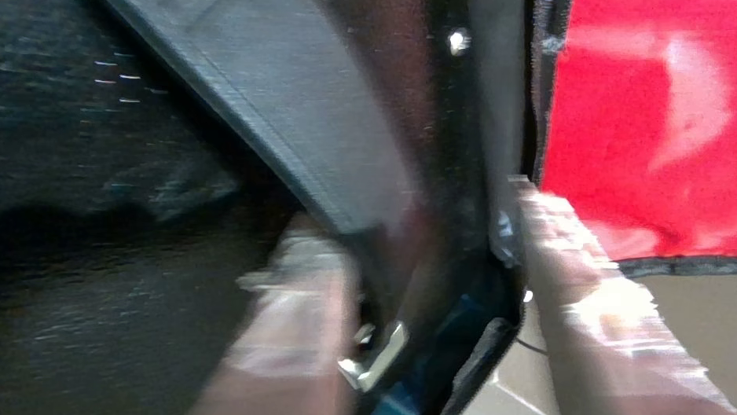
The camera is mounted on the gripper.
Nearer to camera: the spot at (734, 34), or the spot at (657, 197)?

Looks like the spot at (734, 34).

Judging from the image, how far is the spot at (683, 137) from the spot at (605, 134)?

Straight line: 3.1 cm.

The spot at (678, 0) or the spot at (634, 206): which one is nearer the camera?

Pretty sure it's the spot at (678, 0).

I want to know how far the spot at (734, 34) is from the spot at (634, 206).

It's about 8.0 cm.

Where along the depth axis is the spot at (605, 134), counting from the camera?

Looks like 20.6 cm.

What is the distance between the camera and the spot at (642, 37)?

Roughly 18.0 cm from the viewpoint.

